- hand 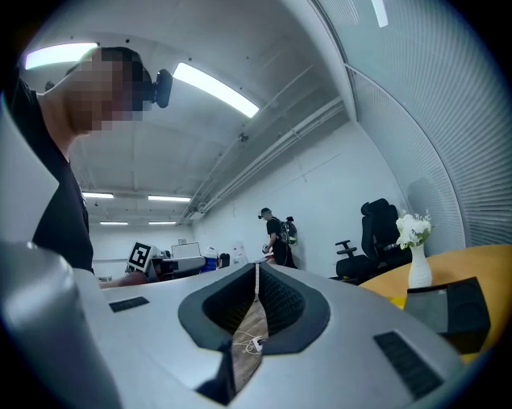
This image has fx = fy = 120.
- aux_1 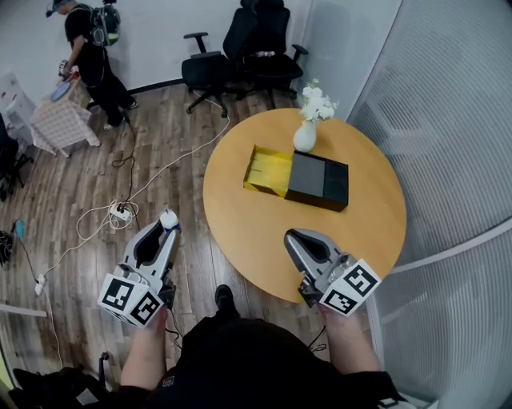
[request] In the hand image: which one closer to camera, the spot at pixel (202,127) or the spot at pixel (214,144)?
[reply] the spot at pixel (202,127)
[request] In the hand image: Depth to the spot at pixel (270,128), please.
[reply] 8.7ft
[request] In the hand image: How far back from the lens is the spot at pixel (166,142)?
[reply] 7.5ft
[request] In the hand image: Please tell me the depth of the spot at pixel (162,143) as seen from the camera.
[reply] 7.5ft
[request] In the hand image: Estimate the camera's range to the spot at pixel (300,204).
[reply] 7.7ft
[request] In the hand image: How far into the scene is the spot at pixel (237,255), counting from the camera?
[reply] 10.9ft
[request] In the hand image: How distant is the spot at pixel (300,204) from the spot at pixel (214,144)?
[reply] 8.4ft
